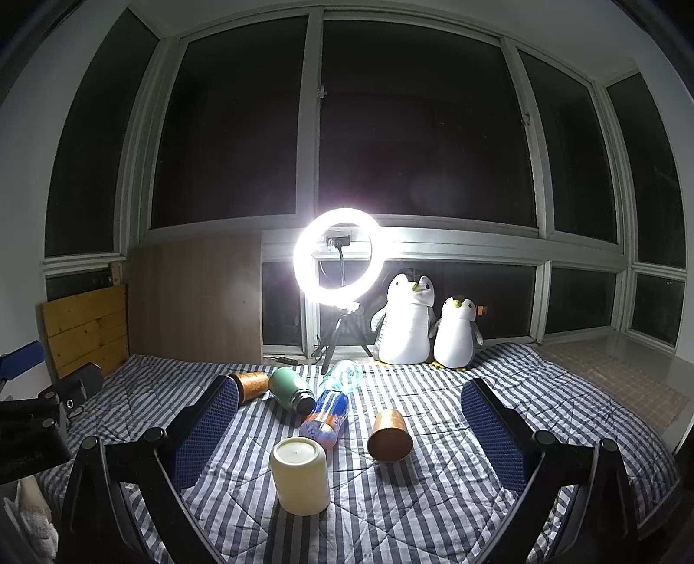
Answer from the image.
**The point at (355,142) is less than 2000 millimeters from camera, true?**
Yes

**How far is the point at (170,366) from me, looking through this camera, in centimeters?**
About 70.4 centimeters

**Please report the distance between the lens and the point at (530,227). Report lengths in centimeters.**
About 86.8 centimeters

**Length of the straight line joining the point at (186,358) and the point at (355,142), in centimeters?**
About 93.2 centimeters

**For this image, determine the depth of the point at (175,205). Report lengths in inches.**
About 31.7 inches

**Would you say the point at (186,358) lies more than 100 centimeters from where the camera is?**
No

